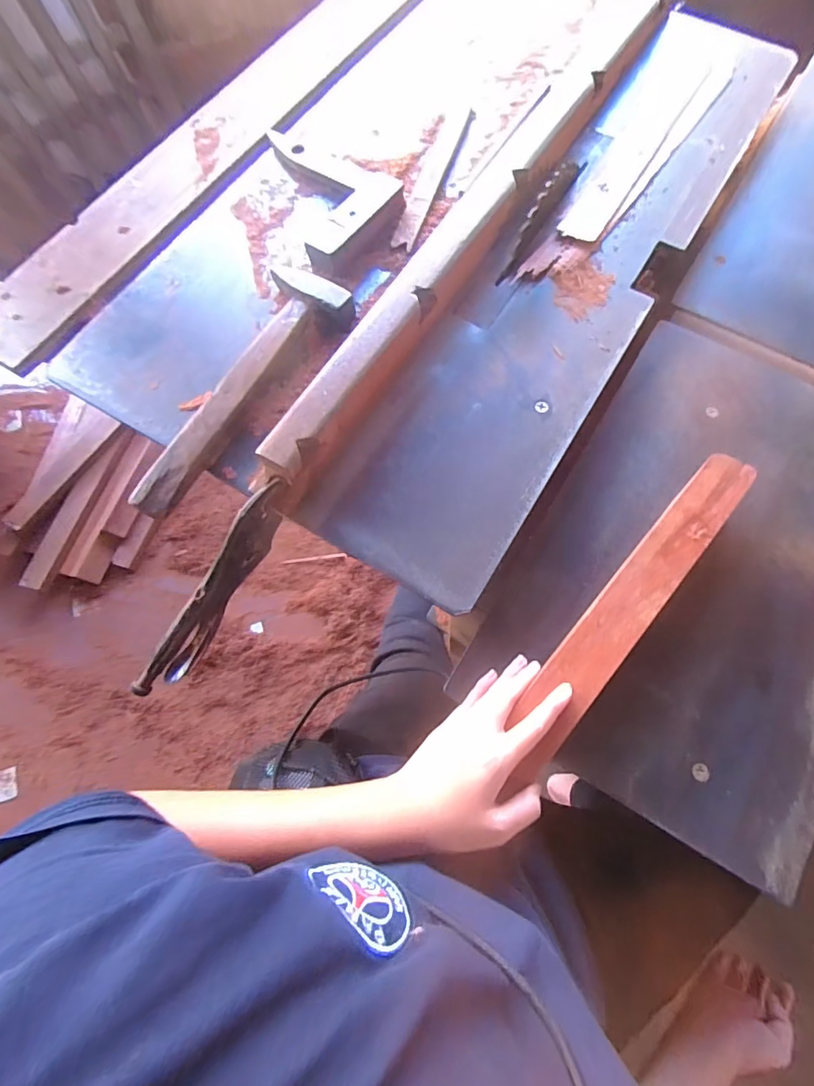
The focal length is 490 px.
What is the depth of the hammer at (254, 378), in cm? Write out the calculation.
Opposite edges: (316, 275), (157, 519)
Real span across the line of sight ≈ 28.4 cm
Span in the image = sqrt((316 - 157)^2 + (519 - 275)^2) = 291 px
Distance from the camera = focal length * real span / span in the image = 490 * 28.4 / 291 = 47.8 cm
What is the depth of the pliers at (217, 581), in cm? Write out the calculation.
Opposite edges: (278, 479), (146, 696)
Real span across the line of sight ≈ 23.2 cm
Span in the image = sqrt((278 - 146)^2 + (696 - 479)^2) = 254 px
Distance from the camera = focal length * real span / span in the image = 490 * 23.2 / 254 = 44.8 cm
